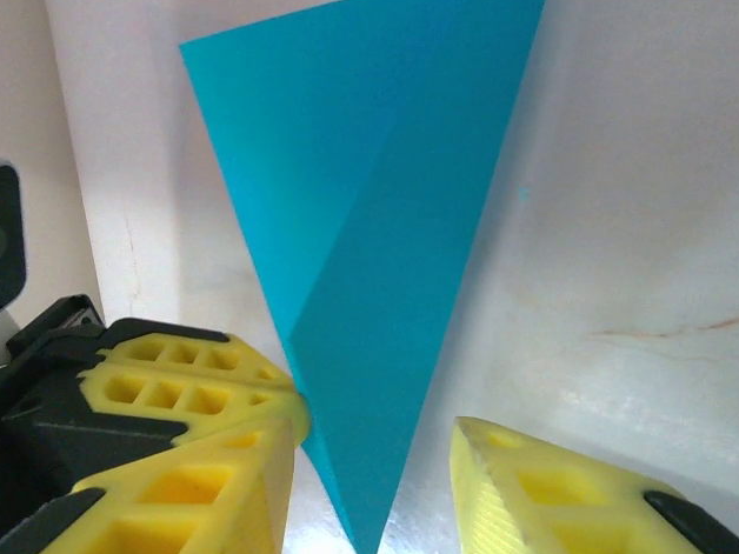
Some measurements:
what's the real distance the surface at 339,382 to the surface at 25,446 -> 8.8 centimetres
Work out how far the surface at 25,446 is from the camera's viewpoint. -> 12.3 centimetres
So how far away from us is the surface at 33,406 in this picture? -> 12.3 centimetres
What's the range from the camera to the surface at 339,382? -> 11.3 centimetres
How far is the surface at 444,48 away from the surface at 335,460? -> 10.4 centimetres
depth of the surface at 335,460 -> 12.5 centimetres
